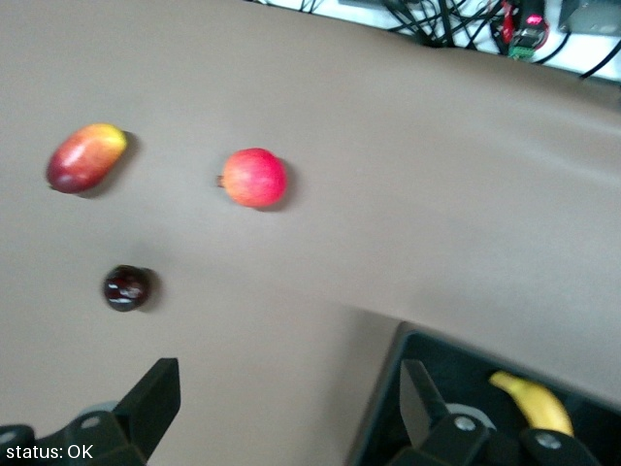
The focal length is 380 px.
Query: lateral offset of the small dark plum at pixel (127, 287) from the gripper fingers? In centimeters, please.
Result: left by 23.3
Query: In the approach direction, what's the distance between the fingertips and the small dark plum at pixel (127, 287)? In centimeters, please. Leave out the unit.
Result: 32.2
